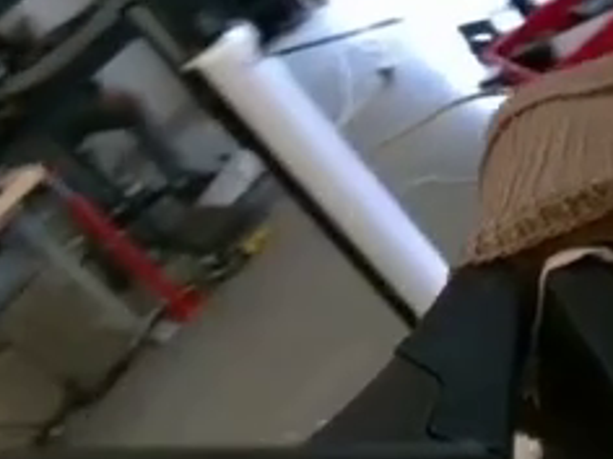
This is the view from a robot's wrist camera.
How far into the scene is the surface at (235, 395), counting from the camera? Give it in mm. 2741 millimetres.
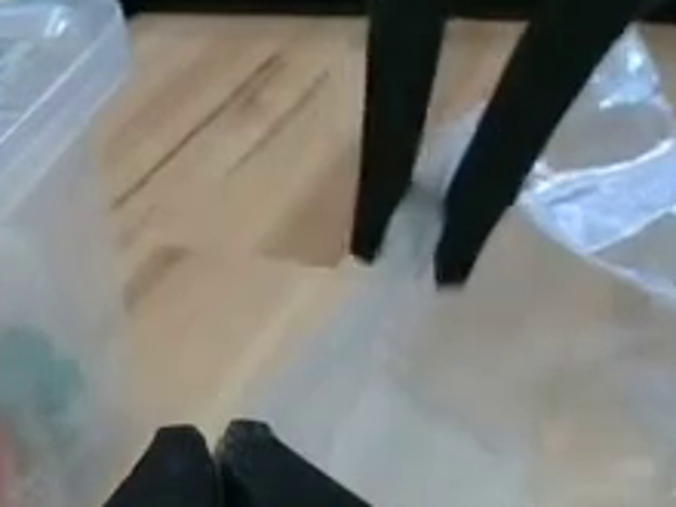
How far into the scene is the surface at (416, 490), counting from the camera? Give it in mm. 345 millimetres.
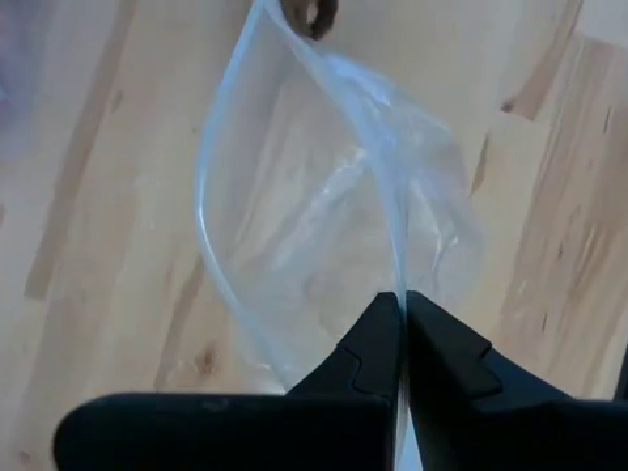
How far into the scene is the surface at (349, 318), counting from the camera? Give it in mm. 297 millimetres.
